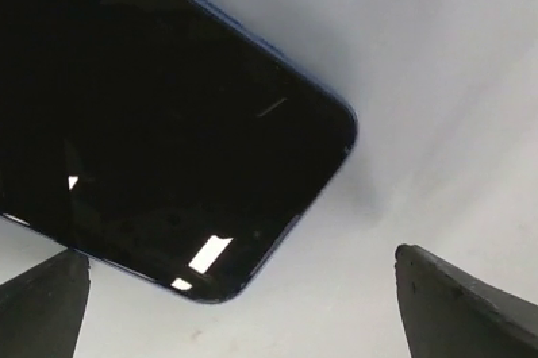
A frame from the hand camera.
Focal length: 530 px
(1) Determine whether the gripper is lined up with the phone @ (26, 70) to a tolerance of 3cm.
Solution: no
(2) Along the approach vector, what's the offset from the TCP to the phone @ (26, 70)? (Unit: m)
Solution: 0.019m
